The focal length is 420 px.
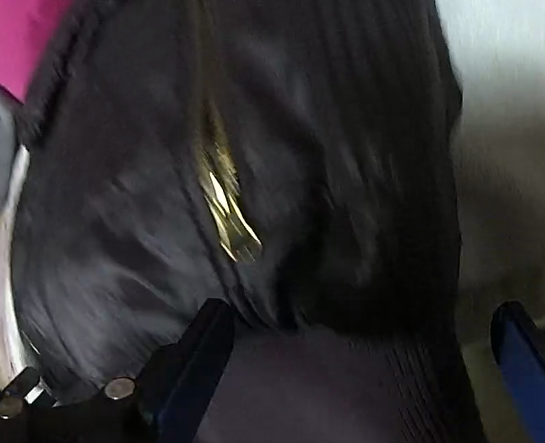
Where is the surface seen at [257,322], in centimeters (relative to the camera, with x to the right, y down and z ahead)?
(-0.6, 3.5, 14.2)

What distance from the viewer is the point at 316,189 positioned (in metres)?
0.127

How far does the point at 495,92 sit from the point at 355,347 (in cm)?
9.0

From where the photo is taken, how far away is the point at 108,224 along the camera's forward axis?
8.53 inches

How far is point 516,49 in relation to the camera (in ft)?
0.353

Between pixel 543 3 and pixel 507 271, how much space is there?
89 mm

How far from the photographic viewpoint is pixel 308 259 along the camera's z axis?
127 millimetres

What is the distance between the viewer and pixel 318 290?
124mm

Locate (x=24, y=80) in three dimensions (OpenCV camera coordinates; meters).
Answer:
(-0.455, -0.232, 0.618)

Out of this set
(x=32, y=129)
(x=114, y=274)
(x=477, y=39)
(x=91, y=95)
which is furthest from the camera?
(x=32, y=129)

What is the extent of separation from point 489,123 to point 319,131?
0.178ft

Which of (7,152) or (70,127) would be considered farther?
(7,152)

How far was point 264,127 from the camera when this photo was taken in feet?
0.468

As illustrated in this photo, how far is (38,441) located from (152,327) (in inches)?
5.19

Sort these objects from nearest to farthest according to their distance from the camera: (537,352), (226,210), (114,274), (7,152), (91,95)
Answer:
1. (537,352)
2. (226,210)
3. (114,274)
4. (91,95)
5. (7,152)

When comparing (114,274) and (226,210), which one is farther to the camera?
(114,274)

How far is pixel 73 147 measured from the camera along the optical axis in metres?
0.303

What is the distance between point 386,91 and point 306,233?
49mm

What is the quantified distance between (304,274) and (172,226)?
75 millimetres

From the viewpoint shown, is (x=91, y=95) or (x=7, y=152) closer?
(x=91, y=95)

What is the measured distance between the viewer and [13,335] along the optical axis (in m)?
0.460

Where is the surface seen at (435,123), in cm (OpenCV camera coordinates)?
(4.6, -2.8, 11.0)

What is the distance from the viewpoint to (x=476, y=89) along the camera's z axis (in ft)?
0.388
